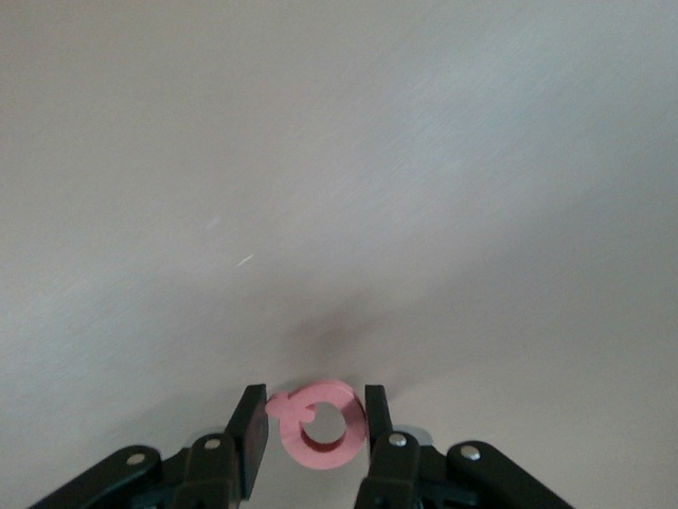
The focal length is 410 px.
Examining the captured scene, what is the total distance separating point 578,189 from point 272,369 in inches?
6.53

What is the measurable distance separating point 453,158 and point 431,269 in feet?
0.17

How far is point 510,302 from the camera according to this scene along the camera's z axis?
192 mm

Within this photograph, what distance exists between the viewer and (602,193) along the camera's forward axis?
0.19 metres

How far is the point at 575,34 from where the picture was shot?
0.19m

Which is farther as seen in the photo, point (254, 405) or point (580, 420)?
point (580, 420)

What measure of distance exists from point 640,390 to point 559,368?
42mm

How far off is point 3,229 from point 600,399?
28.7 centimetres

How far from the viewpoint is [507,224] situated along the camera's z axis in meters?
0.19

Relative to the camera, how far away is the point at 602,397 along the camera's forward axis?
7.73 inches

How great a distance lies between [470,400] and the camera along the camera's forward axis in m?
0.19

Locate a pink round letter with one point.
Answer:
(318,424)

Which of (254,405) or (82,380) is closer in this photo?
(254,405)

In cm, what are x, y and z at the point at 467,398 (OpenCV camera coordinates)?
(6.0, 6.7, 19.4)

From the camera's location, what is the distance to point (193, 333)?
18.6 cm

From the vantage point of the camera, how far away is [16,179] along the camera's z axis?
17.9cm

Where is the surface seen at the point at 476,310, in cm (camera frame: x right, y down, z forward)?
(6.3, 2.5, 19.2)
